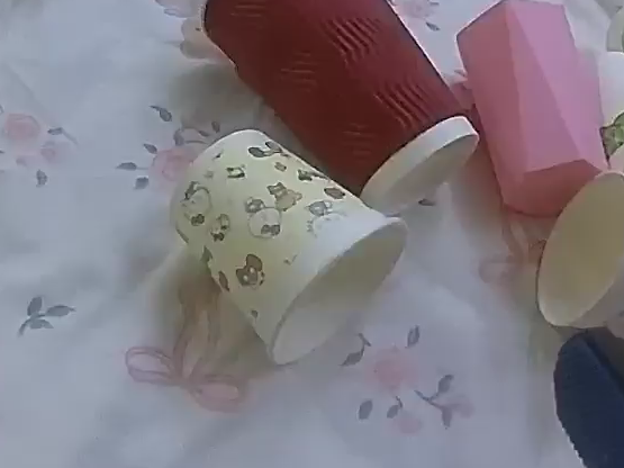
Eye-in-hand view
- where is the yellow bear-print cup at [280, 239] relative to the red ribbed cup at [331, 70] in camera left/right, up/down, forward/back terms? In millimeters, please. Roughly is fine.
- left: 24 millimeters, down: 63 millimeters and back: 65 millimeters
- Which horizontal direction does the red ribbed cup at [331, 70] take toward the pink faceted cup at [527, 104] in this image, right or left?
- right
- With the pink faceted cup at [527, 104] as the fixed target, is the yellow bear-print cup at [280, 239] moved down or up in the image?
- up
- Does the yellow bear-print cup at [280, 239] come in narrower than 40 millimeters?
- no
